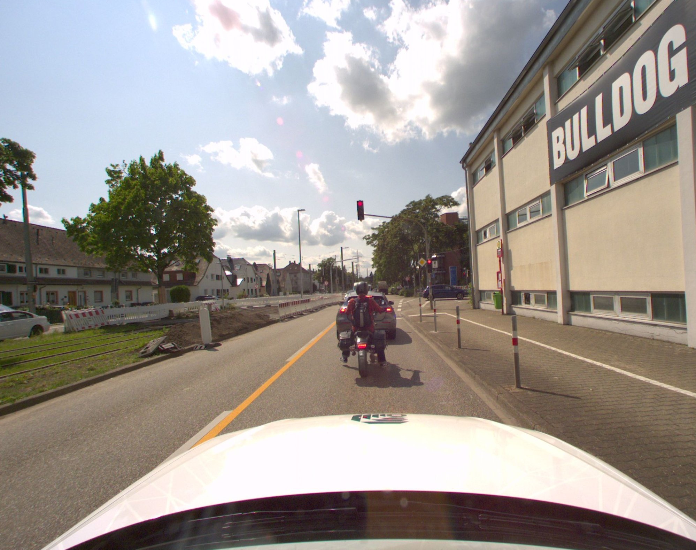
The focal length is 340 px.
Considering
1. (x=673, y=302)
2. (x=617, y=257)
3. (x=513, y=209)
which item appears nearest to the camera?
(x=673, y=302)

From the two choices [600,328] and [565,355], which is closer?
[565,355]

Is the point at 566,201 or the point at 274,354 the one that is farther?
the point at 566,201

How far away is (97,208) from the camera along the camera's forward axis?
79.9 ft

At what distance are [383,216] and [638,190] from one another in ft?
46.4

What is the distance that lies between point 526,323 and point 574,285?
1.93m

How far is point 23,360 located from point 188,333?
13.6 feet

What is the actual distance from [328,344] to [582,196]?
810cm

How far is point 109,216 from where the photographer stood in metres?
22.5

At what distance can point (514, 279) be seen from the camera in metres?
13.4

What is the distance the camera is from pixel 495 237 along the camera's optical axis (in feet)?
50.3

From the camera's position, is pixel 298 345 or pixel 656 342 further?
pixel 298 345

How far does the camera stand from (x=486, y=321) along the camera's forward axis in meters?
11.9

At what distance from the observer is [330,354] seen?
7910 mm

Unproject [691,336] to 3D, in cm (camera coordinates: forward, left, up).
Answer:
(557, -622, -110)

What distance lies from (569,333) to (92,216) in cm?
2578

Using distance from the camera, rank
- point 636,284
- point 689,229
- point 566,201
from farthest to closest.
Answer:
point 566,201 > point 636,284 > point 689,229

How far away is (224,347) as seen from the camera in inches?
416

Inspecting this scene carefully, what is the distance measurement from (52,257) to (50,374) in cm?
4080

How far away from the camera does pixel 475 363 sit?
5884 millimetres

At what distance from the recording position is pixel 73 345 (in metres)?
13.6

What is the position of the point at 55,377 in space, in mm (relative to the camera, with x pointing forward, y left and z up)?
(7554, 6076, -2128)

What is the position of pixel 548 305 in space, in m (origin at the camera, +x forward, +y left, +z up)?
(10.89, -6.84, -1.03)
